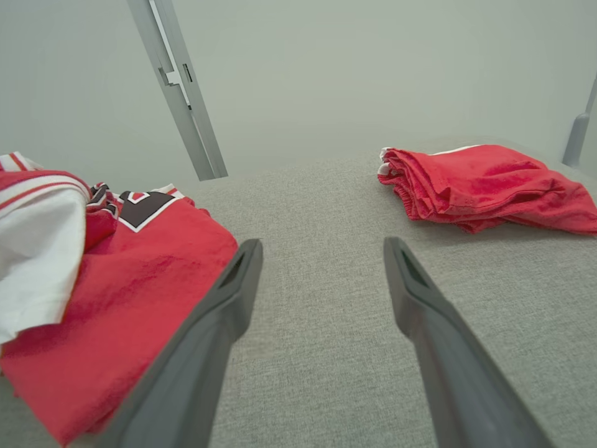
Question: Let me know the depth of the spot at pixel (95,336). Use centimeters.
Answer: 18

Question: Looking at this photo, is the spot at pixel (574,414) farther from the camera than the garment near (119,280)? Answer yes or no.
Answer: No.

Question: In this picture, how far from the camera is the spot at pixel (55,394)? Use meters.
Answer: 0.15

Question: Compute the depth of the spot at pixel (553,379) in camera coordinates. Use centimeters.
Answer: 16

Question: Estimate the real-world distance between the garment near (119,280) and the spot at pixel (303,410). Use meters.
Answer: 0.14

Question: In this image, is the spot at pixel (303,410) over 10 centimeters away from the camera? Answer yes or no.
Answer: Yes.

